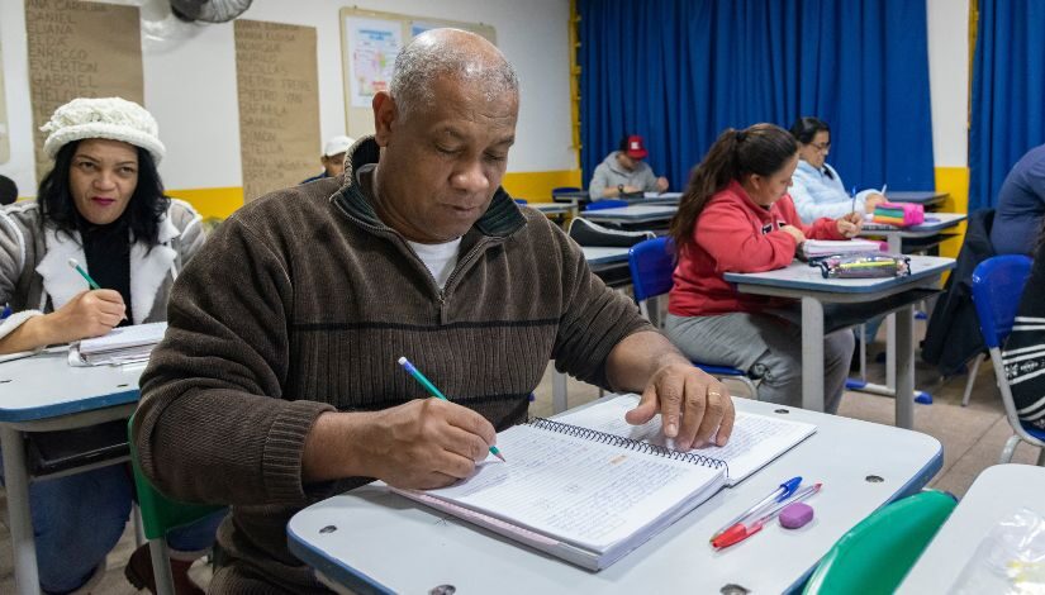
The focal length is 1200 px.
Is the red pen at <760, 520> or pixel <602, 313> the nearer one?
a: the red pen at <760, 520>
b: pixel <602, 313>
a: the red pen at <760, 520>
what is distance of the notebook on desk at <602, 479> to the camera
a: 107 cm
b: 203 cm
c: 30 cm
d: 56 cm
a: 107 cm
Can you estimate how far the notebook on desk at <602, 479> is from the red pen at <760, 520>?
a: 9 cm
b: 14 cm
b: 14 cm
